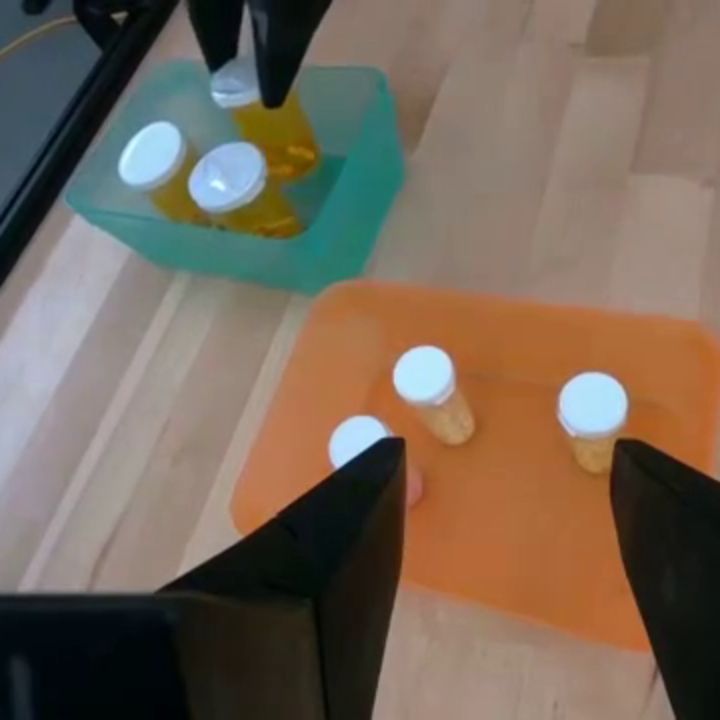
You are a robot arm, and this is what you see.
Does the left side of the frame lie nearer to the round white cap at (x=231, y=173) than the right side does?
[A] yes
[B] no
A
Suppose a half-photo thumbnail must exclude the bottle at (x=249, y=209). Which half, left or right, should it show?
[A] left
[B] right
B
